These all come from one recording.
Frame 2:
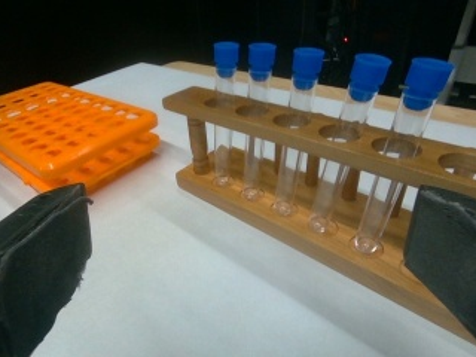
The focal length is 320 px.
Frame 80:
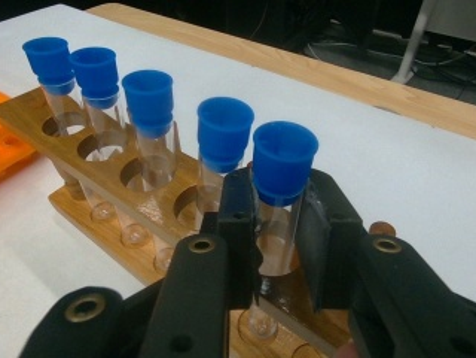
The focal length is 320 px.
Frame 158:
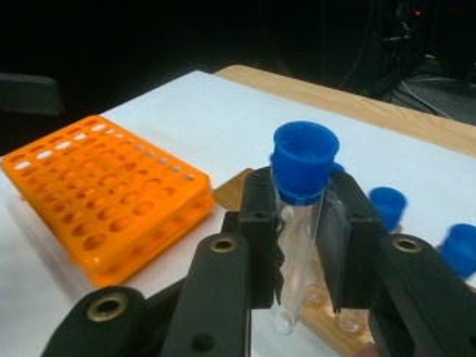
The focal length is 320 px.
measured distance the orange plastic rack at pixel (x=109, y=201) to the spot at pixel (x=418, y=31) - 199.0 centimetres
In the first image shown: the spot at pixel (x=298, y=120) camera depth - 19.6 centimetres
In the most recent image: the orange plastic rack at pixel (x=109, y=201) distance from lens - 29.5 centimetres
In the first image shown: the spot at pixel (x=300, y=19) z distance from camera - 147.5 centimetres
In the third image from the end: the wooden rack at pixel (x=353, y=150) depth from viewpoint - 16.7 centimetres
